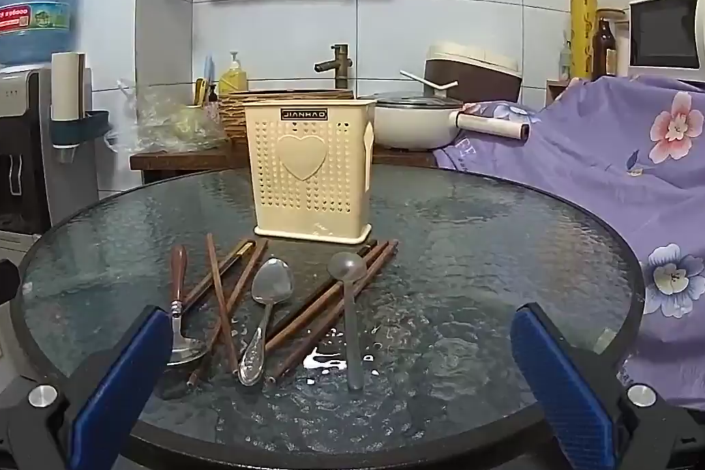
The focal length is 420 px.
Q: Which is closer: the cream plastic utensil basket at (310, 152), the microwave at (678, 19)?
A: The cream plastic utensil basket
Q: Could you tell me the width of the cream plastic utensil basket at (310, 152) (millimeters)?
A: 136 millimeters
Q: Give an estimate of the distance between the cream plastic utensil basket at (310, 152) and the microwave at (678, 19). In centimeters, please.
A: 97.0 centimeters
